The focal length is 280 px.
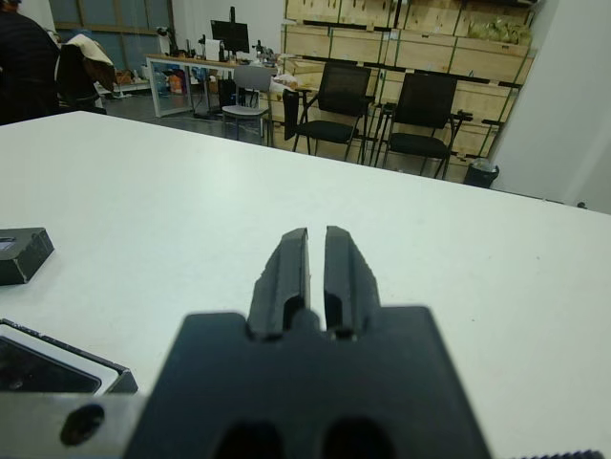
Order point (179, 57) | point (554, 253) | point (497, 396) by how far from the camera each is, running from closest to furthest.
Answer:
point (497, 396), point (554, 253), point (179, 57)

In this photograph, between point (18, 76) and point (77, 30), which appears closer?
point (18, 76)

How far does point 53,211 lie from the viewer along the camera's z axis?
340 mm

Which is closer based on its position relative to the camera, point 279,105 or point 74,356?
point 74,356

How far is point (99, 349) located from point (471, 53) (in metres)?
2.782

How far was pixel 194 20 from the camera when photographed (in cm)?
368.3

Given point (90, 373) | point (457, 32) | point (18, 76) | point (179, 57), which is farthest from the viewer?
point (179, 57)

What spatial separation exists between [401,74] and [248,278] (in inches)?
103.45

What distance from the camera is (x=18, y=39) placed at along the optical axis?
127.7cm

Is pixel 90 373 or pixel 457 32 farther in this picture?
pixel 457 32

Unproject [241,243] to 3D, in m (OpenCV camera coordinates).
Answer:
(-0.084, -0.002, 0.321)

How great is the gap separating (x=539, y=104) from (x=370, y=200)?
2.343m

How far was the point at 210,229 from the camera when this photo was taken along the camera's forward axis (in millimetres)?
341

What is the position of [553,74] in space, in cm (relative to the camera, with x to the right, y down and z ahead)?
(161.6, -116.2, 187.1)

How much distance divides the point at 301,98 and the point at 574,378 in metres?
2.548

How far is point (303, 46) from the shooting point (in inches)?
98.38

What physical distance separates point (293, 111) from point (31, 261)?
2.231 meters

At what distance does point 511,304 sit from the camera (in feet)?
0.918

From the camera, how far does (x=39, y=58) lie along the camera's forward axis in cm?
139.9

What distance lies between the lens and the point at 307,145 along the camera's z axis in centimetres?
258.6

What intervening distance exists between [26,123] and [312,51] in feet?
7.973

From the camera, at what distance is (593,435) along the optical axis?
0.588 ft

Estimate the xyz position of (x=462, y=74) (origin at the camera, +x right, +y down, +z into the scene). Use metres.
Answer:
(1.146, -1.331, 2.188)
